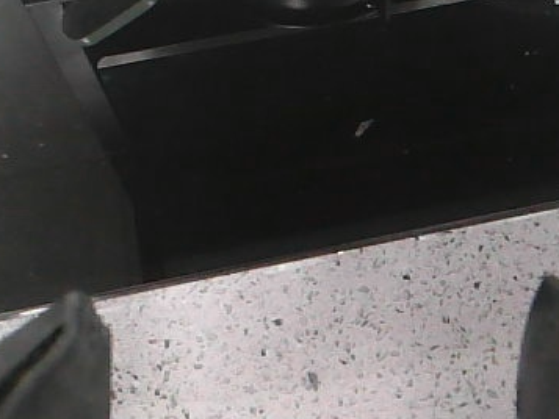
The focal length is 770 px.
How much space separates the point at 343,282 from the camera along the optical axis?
0.27 m

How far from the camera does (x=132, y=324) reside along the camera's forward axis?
272mm

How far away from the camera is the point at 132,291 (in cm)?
27.5

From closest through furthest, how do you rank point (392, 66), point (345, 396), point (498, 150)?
point (345, 396)
point (498, 150)
point (392, 66)

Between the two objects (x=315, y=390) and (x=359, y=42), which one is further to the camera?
(x=359, y=42)

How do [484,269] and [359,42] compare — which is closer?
[484,269]

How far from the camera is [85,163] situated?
298 mm

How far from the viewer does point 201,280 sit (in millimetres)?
276

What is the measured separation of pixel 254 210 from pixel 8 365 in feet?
0.64

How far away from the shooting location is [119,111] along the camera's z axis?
30.7 centimetres

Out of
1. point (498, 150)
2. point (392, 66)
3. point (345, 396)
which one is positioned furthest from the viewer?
point (392, 66)

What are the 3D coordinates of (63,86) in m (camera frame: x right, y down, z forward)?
(-0.086, -0.049, 0.315)

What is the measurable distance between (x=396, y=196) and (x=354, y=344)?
0.06m

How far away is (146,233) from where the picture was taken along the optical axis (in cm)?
28.3

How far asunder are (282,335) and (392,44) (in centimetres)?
12.7

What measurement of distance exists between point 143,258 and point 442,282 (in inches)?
4.19

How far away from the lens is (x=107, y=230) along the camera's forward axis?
28.5cm

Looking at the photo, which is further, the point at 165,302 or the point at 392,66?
the point at 392,66

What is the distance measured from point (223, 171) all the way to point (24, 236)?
0.07m

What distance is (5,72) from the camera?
320 mm

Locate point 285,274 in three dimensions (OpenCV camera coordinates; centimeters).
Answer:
(0.2, 2.3, 27.4)

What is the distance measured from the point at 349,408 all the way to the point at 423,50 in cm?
14.5

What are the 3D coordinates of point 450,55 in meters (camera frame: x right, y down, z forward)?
(0.069, -0.062, 0.304)
